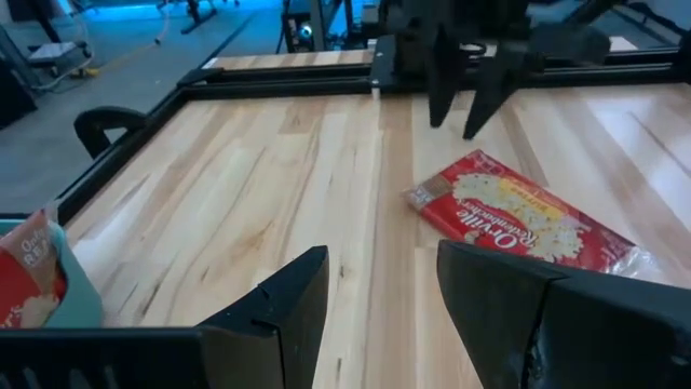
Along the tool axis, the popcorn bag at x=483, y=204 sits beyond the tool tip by 7.6 in.
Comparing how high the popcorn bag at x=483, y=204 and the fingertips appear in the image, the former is higher.
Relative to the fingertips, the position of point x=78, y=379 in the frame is lower.
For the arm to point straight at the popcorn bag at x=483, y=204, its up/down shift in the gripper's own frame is 2.2 in down.
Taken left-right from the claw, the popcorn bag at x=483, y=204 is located 4.3 in to the right.
